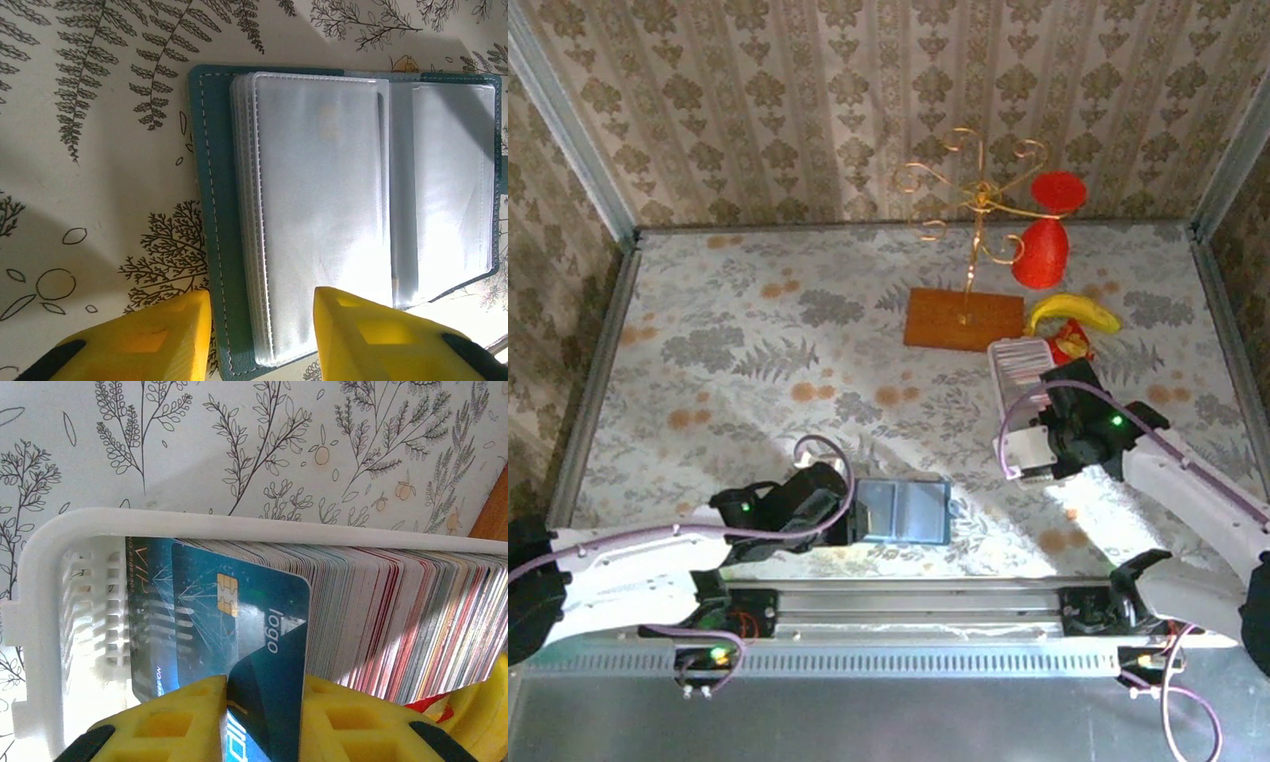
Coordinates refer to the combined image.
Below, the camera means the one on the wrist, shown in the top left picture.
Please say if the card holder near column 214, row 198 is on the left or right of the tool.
Left.
